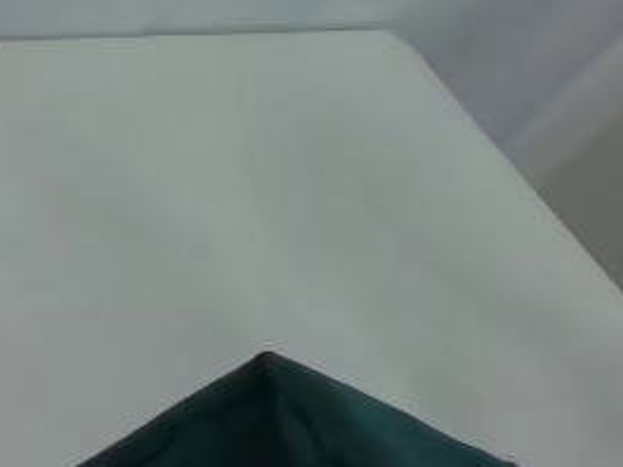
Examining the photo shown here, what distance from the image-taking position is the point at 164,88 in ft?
2.129

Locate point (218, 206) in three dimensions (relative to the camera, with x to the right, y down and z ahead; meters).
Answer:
(-0.040, -0.012, 0.616)

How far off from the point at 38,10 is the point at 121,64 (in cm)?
6.8

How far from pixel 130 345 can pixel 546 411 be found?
25.7cm

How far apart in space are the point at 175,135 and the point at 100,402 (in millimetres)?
180

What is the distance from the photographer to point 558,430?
0.694 m

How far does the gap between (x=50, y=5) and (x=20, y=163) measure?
80 mm

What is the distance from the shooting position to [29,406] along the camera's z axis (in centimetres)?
45.8

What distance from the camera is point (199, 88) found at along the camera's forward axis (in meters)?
0.672

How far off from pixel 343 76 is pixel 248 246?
20.5 cm

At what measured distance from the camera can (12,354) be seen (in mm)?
468

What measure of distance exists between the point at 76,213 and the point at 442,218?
10.63 inches

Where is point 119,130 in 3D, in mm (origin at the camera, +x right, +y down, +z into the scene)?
(-81, -43, 601)

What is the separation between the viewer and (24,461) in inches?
17.34

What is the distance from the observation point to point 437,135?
2.723 ft

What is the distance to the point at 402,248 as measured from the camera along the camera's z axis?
0.709 meters

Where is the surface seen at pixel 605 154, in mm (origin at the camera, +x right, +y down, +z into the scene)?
(320, -87, 1617)

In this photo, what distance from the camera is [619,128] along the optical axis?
1604mm
